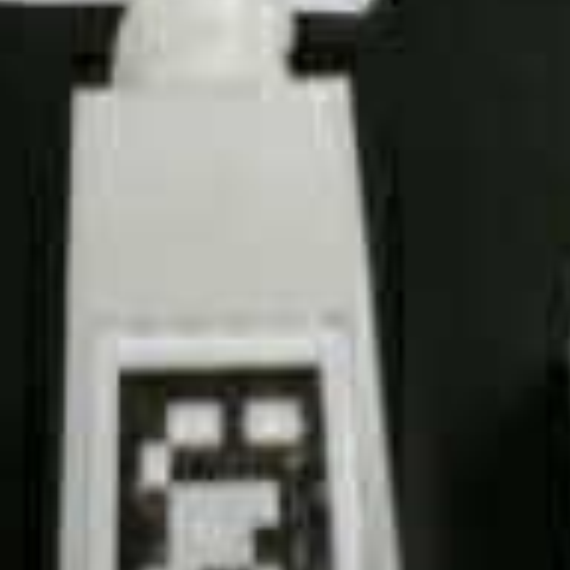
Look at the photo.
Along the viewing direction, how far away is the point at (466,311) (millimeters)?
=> Approximately 133 millimeters.
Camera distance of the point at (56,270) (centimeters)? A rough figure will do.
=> About 13 centimeters from the camera.
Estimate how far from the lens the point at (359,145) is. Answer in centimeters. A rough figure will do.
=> That's 14 centimeters.
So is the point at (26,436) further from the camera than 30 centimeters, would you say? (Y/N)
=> N
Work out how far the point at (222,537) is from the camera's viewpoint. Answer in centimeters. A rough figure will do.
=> Approximately 7 centimeters.
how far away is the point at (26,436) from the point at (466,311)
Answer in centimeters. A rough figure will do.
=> It comes to 6 centimeters.
